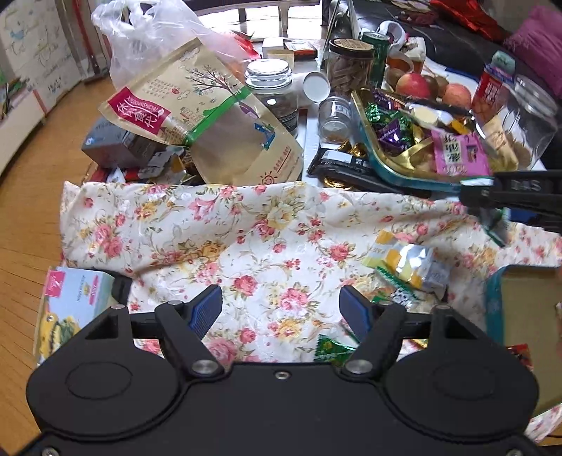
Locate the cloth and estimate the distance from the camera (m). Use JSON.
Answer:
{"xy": [228, 228], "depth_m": 0.268}

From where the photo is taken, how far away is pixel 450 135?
0.297 m

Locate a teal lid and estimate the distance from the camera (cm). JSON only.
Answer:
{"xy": [495, 301], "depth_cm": 22.0}

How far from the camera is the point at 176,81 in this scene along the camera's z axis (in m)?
0.252

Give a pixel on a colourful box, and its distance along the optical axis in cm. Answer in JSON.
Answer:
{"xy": [73, 309], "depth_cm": 21.1}

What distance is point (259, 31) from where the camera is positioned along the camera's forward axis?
5.749ft

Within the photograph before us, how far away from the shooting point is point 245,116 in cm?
28.6

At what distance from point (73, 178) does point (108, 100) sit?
3.213 ft

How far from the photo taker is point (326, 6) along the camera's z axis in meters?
1.456

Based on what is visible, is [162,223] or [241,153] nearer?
[162,223]

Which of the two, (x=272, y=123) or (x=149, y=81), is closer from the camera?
(x=149, y=81)

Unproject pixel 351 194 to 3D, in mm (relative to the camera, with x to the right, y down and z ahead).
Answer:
(73, -37, 275)

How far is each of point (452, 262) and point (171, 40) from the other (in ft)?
1.500

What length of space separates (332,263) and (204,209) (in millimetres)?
148

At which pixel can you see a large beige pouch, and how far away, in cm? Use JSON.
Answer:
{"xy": [214, 122], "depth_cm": 26.0}

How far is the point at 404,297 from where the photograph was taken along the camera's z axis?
0.791 ft

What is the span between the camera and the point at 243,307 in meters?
0.260

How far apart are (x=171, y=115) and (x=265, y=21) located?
2506 millimetres

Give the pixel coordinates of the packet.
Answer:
(496, 224)

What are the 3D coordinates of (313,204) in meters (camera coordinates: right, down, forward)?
(0.033, -0.026, 0.283)

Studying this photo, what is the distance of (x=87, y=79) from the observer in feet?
4.635
